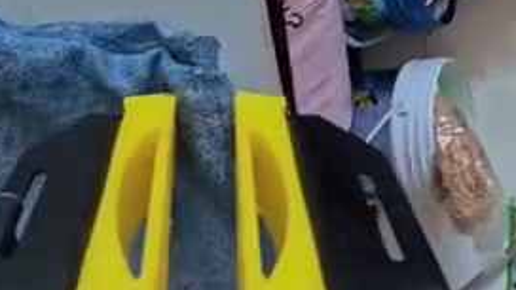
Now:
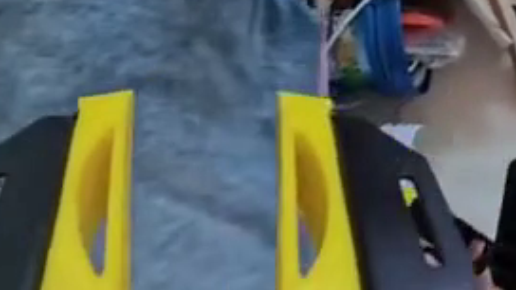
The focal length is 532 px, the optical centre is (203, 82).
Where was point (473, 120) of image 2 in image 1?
[504, 44]
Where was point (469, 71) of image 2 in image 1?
out of view
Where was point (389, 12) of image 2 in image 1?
out of view
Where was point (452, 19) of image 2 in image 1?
out of view
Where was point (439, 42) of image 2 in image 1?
out of view
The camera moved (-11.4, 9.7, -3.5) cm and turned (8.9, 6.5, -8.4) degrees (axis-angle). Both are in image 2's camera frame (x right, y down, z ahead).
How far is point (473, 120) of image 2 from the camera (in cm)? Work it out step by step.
In image 1: (504, 44)
Lens distortion: too large to triangulate
Estimated depth ~ 132.7 cm
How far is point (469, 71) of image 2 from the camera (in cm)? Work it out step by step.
In image 1: out of view, so can't triangulate
Estimated depth ~ 134.5 cm
